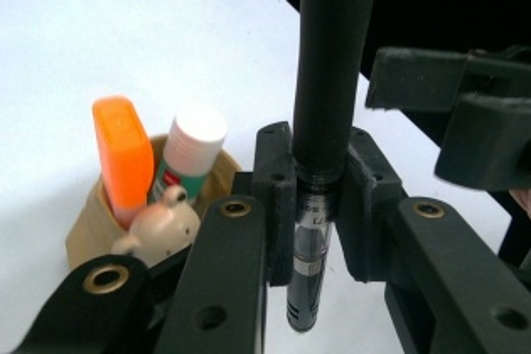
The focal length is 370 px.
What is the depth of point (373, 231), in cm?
8.1
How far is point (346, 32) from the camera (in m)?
0.074
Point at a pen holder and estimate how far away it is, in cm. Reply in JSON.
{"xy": [95, 231], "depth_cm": 16.4}
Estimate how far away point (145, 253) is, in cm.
13.5
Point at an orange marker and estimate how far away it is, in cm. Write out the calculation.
Position in the image: (122, 139)
Edge pixels: (102, 165), (152, 157)
Size in the image = sqrt((152 - 102)^2 + (165 - 157)^2) = 51 px
Actual size ≈ 1.7 cm
Depth = focal length * actual size / size in the image = 370 * 1.7 / 51 = 12.3 cm
